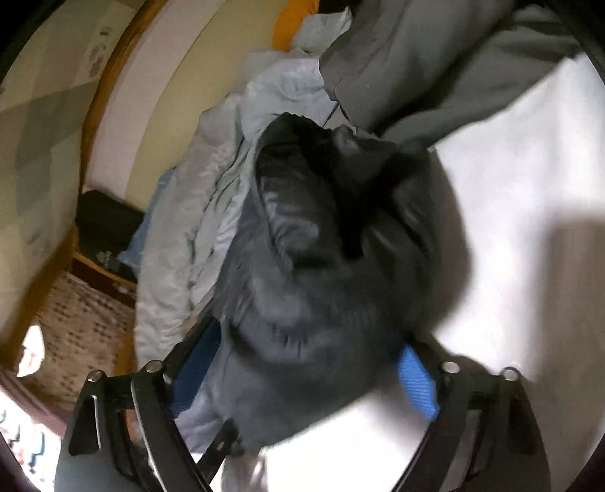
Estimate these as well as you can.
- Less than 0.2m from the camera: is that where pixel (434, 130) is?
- Yes
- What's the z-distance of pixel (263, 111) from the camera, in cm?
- 44.6cm
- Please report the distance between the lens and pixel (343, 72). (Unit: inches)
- 5.2in
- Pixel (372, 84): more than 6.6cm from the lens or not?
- Yes
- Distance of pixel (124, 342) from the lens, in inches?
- 38.3in
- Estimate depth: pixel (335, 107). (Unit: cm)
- 36.4cm
